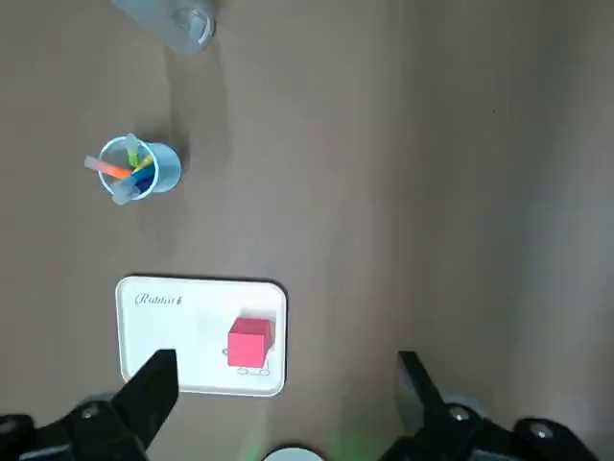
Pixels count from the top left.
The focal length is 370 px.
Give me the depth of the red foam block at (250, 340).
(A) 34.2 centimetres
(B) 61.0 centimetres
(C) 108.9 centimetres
B
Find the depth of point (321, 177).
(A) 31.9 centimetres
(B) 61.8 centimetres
B
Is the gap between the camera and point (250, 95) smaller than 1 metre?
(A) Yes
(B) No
A
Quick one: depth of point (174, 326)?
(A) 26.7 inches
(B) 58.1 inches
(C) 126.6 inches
A
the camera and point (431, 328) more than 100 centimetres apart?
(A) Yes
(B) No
B
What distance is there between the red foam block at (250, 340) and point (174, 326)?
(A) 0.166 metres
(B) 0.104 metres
A
